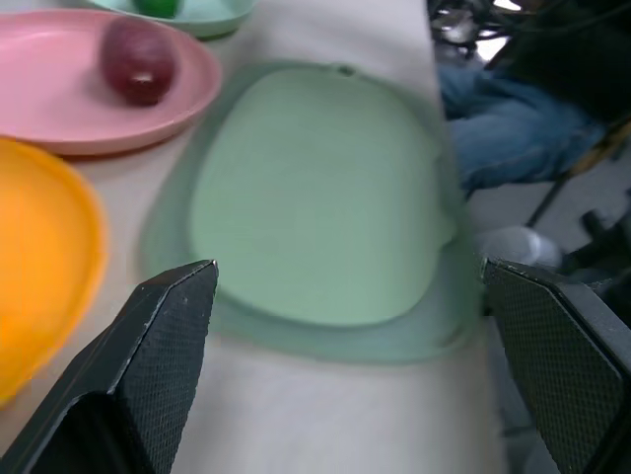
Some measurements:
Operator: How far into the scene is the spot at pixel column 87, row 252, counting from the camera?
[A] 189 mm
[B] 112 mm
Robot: [A] 189 mm
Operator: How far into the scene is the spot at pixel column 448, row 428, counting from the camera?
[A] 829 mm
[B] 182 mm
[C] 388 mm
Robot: [B] 182 mm
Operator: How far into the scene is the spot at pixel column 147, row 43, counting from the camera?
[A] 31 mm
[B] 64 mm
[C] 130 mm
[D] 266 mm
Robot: [D] 266 mm
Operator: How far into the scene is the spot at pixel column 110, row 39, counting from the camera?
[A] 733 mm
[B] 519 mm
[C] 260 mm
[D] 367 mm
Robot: [C] 260 mm
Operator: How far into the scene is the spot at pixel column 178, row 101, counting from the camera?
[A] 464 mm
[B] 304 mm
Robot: [B] 304 mm
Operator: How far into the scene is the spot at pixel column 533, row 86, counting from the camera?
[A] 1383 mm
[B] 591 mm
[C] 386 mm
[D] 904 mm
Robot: [D] 904 mm
